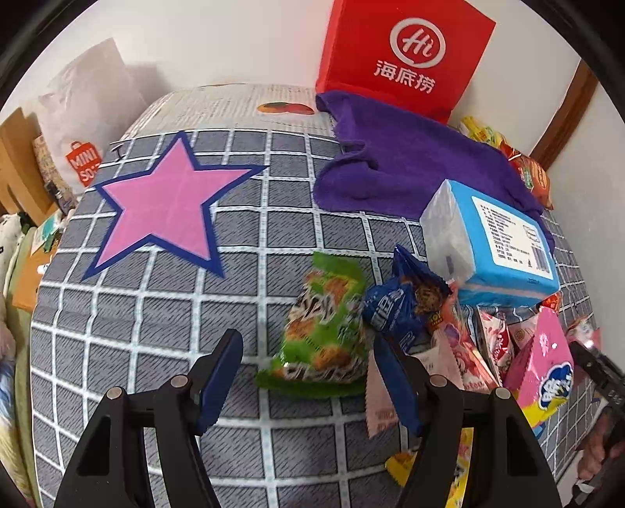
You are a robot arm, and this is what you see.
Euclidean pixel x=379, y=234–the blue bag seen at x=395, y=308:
7.4 centimetres
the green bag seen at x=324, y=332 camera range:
11.1 centimetres
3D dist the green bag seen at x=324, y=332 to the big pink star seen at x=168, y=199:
17.3 centimetres
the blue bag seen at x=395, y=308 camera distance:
14.6 centimetres
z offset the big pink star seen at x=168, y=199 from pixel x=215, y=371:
10.0 centimetres
